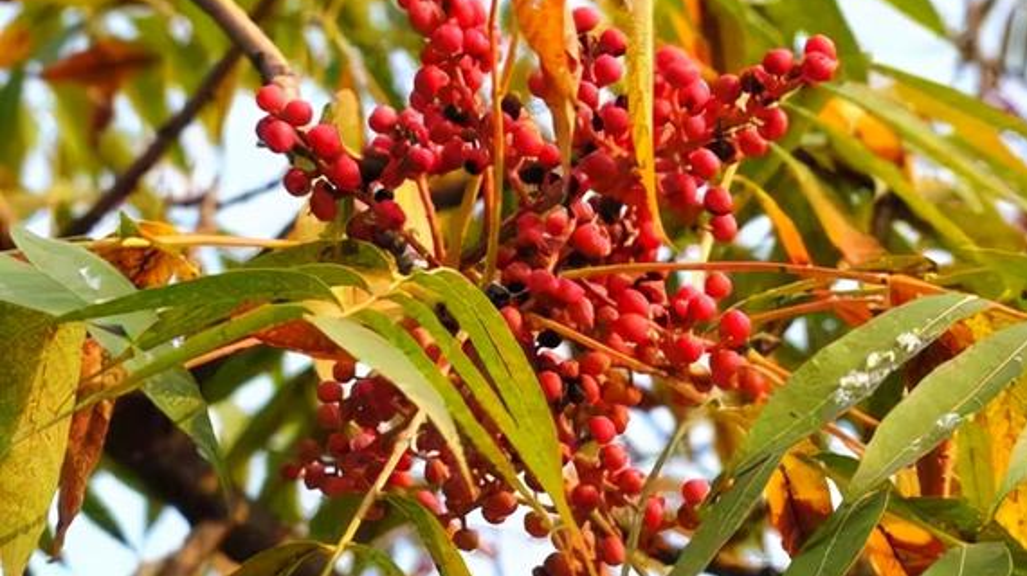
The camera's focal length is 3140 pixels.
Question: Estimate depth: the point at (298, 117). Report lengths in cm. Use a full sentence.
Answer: The camera sees the point at (298, 117) at a depth of 59.2 cm.

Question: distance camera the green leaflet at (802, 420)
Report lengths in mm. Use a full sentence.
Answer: The green leaflet at (802, 420) has a depth from the camera of 536 mm.

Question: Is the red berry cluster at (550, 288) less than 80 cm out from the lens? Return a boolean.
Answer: True

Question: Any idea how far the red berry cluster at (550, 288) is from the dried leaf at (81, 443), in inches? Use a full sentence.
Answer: The direct distance between the red berry cluster at (550, 288) and the dried leaf at (81, 443) works out to 3.6 in.

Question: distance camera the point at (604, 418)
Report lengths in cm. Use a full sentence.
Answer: Seen from the camera, the point at (604, 418) lies at a depth of 60.0 cm.

